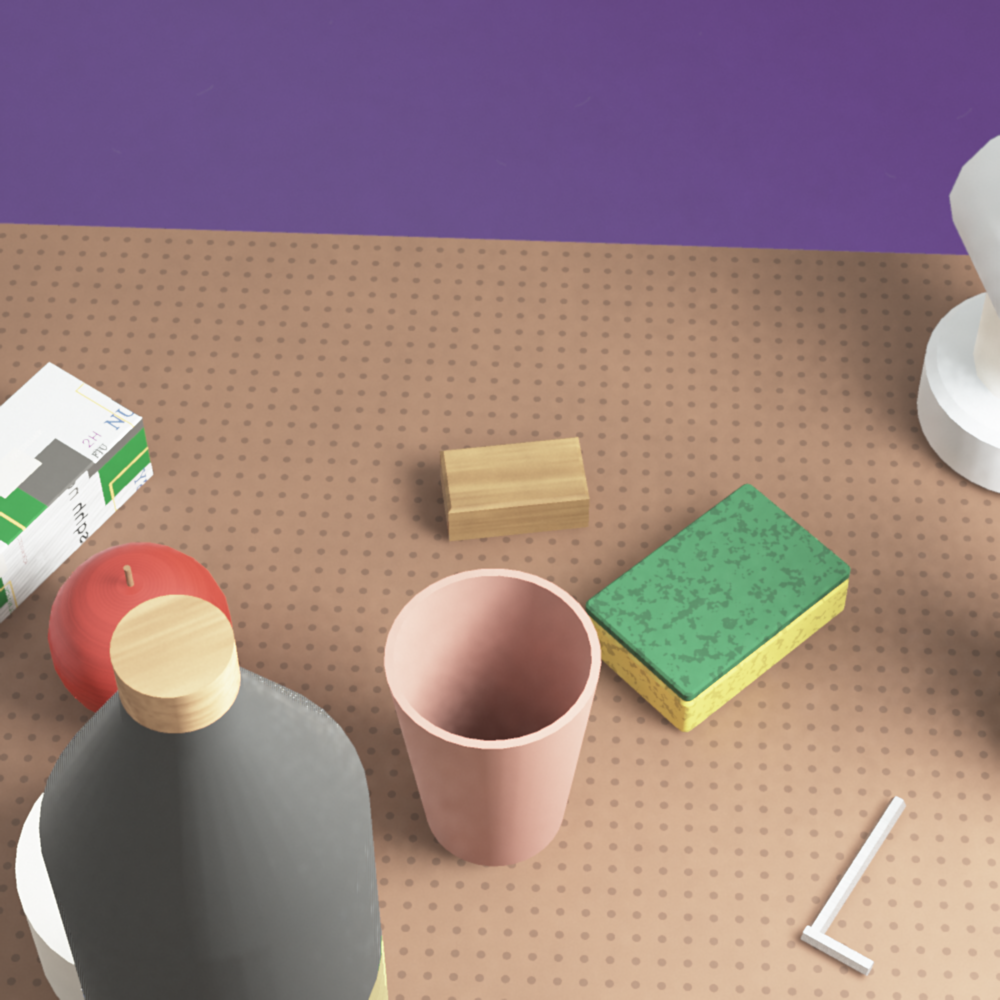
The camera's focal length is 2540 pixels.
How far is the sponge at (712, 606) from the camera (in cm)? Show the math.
Real size ≈ 9.2 cm
Opposite edges: (623, 677), (807, 532)
Size in the image = sqrt((807 - 623)^2 + (677 - 532)^2) = 234 px
Distance = focal length * real size / size in the image = 2540 * 9.2 / 234 = 99.9 cm
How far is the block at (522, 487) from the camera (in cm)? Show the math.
Real size ≈ 5.6 cm
Opposite edges: (443, 496), (585, 481)
Size in the image = sqrt((585 - 443)^2 + (496 - 481)^2) = 143 px
Distance = focal length * real size / size in the image = 2540 * 5.6 / 143 = 99.5 cm
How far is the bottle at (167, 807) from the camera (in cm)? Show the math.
Real size ≈ 8.7 cm
Opposite edges: (39, 819), (367, 789)
Size in the image = sqrt((367 - 39)^2 + (819 - 789)^2) = 329 px
Distance = focal length * real size / size in the image = 2540 * 8.7 / 329 = 67.2 cm
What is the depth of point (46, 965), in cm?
88.3
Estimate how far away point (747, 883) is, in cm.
92.5
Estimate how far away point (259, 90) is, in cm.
248.7
